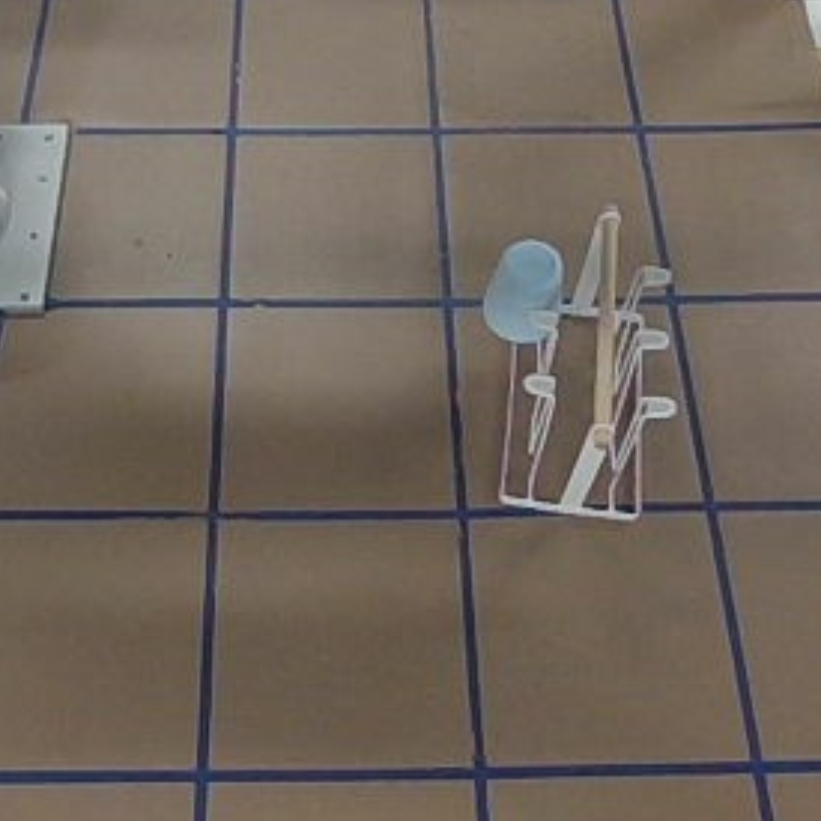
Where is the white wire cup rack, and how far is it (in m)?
(577, 395), 1.114 m
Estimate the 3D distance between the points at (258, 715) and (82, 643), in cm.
17.4
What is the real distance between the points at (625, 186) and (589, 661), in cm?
55.0
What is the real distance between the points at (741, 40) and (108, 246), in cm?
81.5
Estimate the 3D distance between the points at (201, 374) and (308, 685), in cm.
33.6
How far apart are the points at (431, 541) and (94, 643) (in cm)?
32.6
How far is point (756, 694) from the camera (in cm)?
97.4
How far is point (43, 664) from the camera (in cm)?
99.6
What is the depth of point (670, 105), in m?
1.311
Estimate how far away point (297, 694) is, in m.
0.979
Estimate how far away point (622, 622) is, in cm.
100.7
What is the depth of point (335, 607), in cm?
101.9
